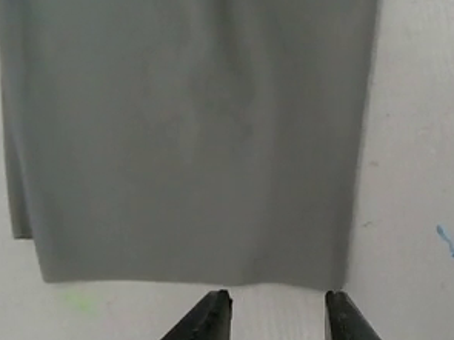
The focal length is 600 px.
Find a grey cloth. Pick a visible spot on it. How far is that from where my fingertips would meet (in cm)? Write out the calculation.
Where the fingertips would meet: pixel (280, 301), depth: about 14.8 cm
Grey cloth: pixel (185, 3), depth: about 24.4 cm
Ahead = object depth - fingertip depth = 24.4 - 14.8 = 9.6 cm
Right of the fingertips: about -4.4 cm
Down from the fingertips: about -10.5 cm
Total distance = sqrt(ahead^2 + right^2 + down^2) = sqrt(9.6^2 + (-4.4)^2 + (-10.5)^2) = 14.9 cm
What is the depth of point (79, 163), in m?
0.257
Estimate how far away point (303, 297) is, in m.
0.245
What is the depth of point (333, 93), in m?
0.238
